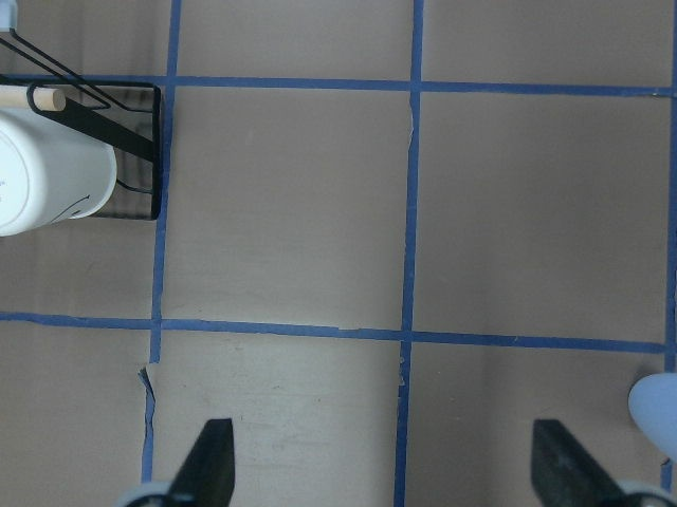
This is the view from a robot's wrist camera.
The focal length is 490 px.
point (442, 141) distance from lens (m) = 0.470
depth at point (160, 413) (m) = 0.473
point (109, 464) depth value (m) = 0.474
